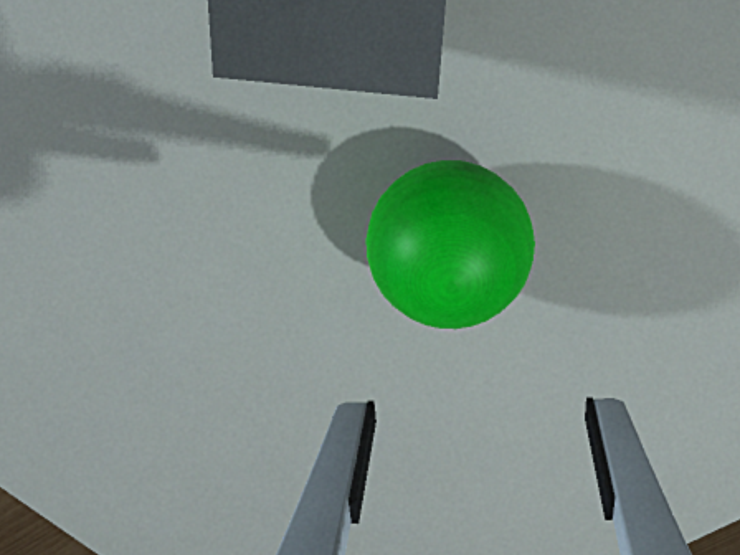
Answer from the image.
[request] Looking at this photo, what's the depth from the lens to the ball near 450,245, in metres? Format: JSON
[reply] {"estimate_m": 0.221}
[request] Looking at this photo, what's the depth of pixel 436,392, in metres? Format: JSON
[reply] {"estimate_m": 0.316}
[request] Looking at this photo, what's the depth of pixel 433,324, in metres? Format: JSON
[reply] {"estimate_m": 0.241}
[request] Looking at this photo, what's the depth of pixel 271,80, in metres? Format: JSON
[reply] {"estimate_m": 0.176}
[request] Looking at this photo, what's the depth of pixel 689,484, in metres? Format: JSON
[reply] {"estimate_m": 0.332}
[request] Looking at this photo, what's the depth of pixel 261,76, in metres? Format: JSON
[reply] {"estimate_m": 0.176}
